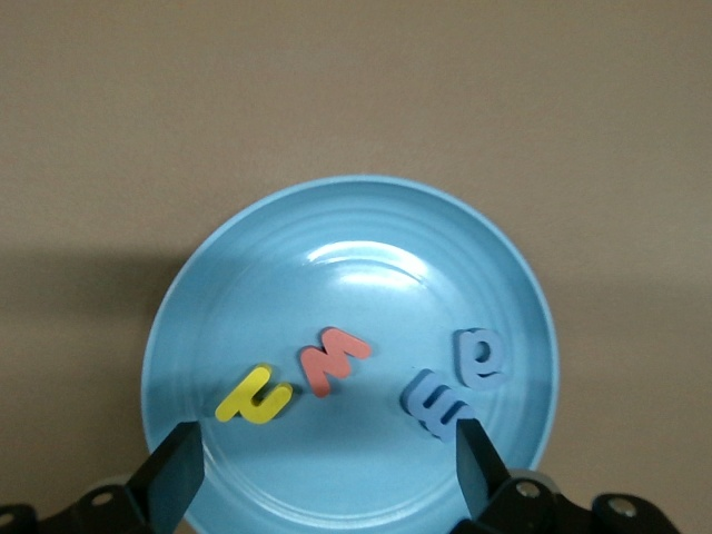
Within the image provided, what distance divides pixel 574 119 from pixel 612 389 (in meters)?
0.16

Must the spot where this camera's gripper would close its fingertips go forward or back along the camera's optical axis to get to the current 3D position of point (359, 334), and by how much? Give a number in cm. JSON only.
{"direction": "forward", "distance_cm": 5.6}

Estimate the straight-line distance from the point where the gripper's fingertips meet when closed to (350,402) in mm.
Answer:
58

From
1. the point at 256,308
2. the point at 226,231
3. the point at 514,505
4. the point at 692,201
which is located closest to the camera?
the point at 514,505

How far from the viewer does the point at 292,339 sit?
0.21 meters

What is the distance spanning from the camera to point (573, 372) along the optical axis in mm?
246

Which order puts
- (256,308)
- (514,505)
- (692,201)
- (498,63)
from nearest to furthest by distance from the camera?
(514,505) → (256,308) → (498,63) → (692,201)

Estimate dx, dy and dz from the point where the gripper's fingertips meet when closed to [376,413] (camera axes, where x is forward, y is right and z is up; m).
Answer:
(0.059, 0.020, -0.015)

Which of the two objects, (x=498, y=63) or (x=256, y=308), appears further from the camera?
(x=498, y=63)

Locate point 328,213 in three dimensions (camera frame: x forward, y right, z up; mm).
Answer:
(206, -14, 27)

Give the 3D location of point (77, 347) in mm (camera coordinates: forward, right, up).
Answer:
(202, -133, -37)

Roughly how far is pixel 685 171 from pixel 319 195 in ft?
0.72

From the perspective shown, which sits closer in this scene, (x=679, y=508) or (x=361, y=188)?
(x=361, y=188)

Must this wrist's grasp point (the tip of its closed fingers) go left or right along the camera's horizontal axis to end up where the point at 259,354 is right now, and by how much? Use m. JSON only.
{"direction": "left", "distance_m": 0.037}

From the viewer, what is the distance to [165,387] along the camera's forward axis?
0.19m

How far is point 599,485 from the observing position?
25.2cm

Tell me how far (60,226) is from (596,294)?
283 mm

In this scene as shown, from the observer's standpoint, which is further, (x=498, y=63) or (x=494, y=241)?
(x=498, y=63)

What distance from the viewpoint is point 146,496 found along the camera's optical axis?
0.11m

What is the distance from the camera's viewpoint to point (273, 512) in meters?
0.21

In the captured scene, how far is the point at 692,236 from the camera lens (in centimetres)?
25.6

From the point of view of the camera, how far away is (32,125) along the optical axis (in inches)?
7.70

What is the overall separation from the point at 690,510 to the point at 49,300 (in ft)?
1.24

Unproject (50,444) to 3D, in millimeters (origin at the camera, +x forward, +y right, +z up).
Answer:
(202, -146, -83)

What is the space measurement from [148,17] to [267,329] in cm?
15.9

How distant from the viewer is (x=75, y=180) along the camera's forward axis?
19.9cm

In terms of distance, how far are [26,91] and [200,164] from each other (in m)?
0.08
